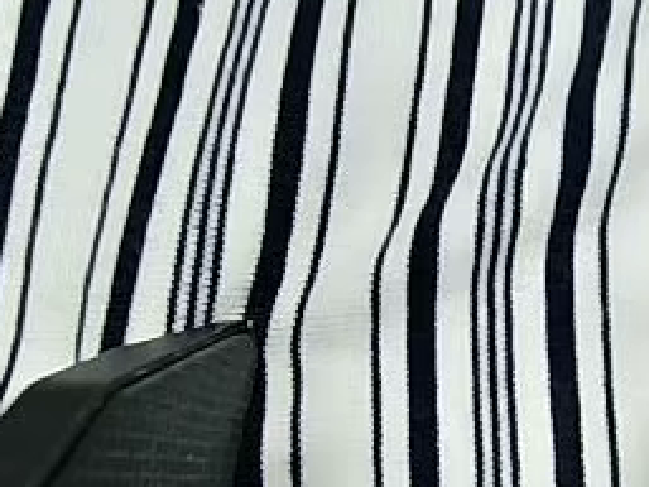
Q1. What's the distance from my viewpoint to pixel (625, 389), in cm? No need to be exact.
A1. 9 cm

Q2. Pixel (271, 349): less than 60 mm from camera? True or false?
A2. false

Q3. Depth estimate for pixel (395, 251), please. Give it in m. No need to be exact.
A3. 0.11 m

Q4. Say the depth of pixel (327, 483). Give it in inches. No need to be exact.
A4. 4 in

